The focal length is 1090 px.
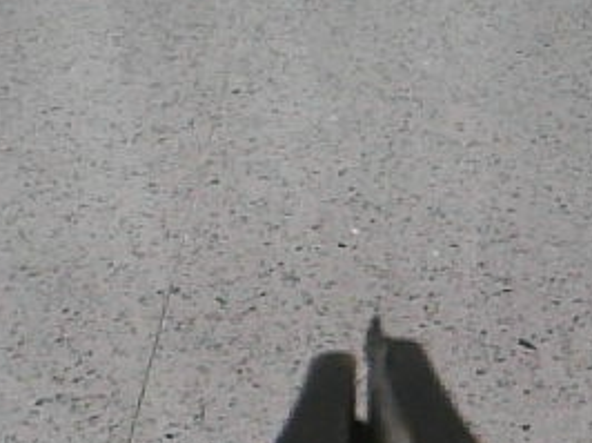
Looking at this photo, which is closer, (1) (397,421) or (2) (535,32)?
(1) (397,421)

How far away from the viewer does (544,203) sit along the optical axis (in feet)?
1.36

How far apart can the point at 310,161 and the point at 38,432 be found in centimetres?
15.4

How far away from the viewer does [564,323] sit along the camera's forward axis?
367 millimetres

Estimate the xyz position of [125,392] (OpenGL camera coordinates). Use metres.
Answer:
(-0.054, -0.054, -0.359)

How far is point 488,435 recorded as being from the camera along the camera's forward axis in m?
0.34

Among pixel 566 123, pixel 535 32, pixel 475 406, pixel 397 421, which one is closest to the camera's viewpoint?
pixel 397 421

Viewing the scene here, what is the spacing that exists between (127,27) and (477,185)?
205 millimetres

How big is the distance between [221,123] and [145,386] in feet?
0.47

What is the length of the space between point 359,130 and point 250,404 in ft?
0.48

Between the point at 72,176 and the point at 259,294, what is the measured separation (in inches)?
4.17

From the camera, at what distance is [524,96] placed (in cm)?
46.9

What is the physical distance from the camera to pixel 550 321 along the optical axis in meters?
0.37

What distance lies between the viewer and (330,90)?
48.2cm

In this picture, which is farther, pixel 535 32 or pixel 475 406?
pixel 535 32

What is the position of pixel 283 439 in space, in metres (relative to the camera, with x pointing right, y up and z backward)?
(-0.001, -0.018, -0.095)

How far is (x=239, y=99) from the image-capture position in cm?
48.2

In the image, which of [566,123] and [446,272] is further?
[566,123]

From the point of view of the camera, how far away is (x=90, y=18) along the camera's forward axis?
0.54m

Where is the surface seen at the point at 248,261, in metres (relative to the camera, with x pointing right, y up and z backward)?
(-0.017, -0.014, -0.401)

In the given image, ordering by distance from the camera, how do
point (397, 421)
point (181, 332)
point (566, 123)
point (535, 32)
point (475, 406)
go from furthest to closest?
point (535, 32)
point (566, 123)
point (181, 332)
point (475, 406)
point (397, 421)

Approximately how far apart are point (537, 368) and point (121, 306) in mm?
143

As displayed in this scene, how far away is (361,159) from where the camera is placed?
443mm
